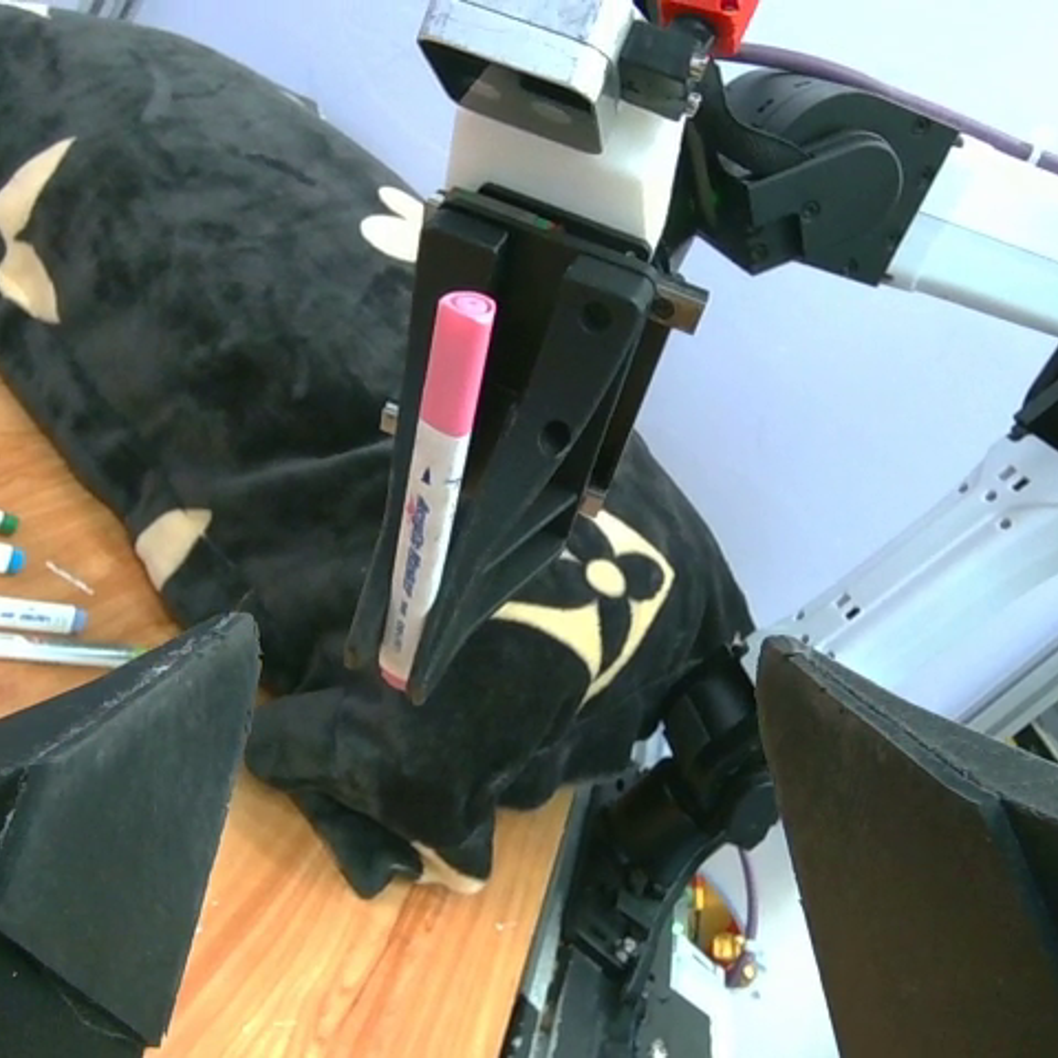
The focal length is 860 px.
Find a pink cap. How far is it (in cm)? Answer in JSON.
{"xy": [461, 314], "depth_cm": 17.9}
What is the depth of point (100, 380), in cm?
47.7
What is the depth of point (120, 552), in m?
0.458
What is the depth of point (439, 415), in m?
0.193
